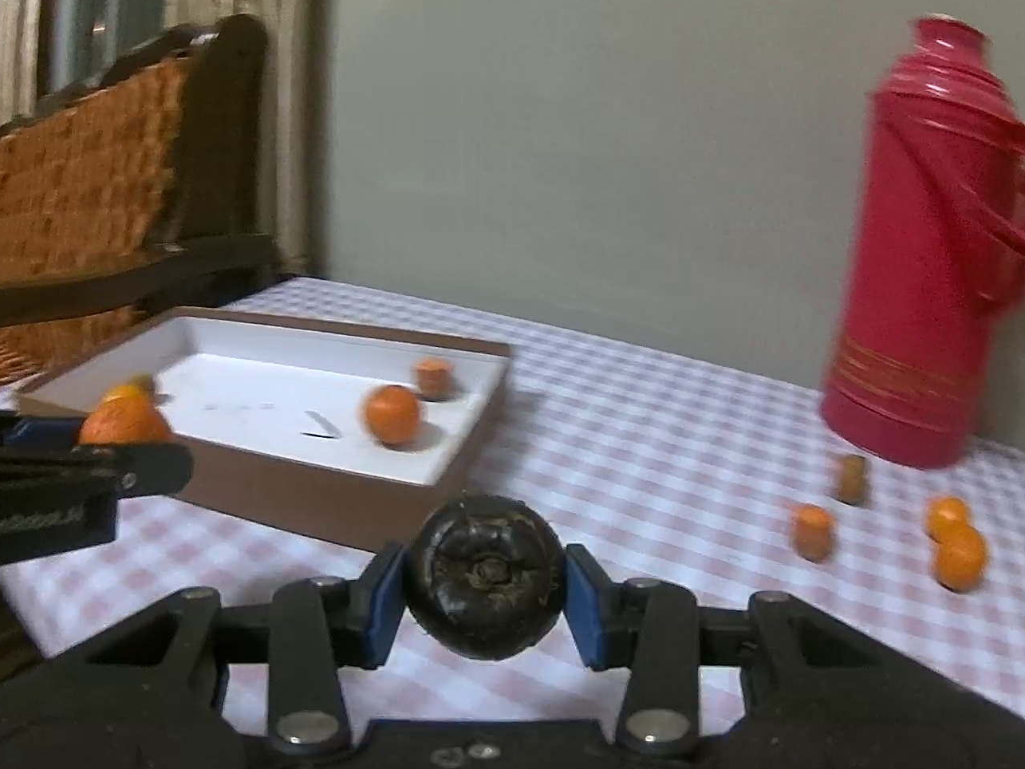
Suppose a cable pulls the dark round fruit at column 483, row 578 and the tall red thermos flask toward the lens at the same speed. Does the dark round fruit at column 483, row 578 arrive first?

yes

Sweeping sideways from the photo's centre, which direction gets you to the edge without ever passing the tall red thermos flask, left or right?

left

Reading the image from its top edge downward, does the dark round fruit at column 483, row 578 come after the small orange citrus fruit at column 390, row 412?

yes

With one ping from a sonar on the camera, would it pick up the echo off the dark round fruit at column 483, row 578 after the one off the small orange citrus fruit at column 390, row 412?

no

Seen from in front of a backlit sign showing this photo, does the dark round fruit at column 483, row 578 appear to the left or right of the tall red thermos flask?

left

